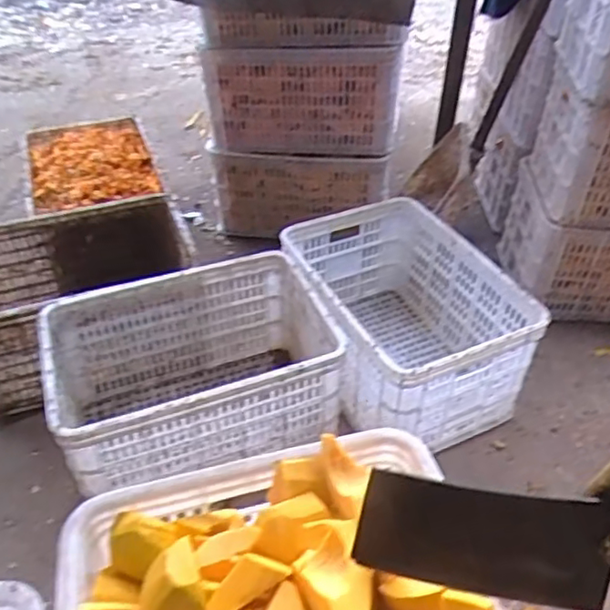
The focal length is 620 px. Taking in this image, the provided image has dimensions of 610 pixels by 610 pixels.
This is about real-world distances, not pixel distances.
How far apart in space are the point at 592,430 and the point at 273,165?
1.130m

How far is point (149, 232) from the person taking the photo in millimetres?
1675

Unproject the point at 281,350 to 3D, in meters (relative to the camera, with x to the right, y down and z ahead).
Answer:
(-0.056, 0.112, 1.494)

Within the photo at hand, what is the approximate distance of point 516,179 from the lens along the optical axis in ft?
5.742

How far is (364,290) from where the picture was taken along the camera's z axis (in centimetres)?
163.1

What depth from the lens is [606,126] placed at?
1.269 meters

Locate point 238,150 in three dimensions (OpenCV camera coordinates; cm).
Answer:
(-20.5, -47.3, 188.9)

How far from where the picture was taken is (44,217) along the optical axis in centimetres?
164.1

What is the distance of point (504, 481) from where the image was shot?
3.898 ft

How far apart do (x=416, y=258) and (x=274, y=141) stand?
0.604 meters

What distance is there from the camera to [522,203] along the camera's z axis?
5.454 ft

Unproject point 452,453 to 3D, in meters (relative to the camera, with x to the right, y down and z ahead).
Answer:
(0.298, 0.300, 1.241)

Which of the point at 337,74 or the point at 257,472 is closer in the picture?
the point at 257,472

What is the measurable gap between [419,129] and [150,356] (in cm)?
178.1

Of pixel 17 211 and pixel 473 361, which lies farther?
pixel 17 211

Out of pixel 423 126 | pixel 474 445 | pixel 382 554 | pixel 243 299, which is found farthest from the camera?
pixel 423 126

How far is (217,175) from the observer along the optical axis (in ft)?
6.409

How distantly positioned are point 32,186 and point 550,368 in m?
1.544

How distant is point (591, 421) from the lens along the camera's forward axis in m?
1.304

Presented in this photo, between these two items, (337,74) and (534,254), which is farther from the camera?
(337,74)

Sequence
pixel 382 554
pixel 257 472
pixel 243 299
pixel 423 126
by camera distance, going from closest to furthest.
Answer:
pixel 382 554 → pixel 257 472 → pixel 243 299 → pixel 423 126

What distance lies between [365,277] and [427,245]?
199mm

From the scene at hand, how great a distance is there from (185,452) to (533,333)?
676 millimetres
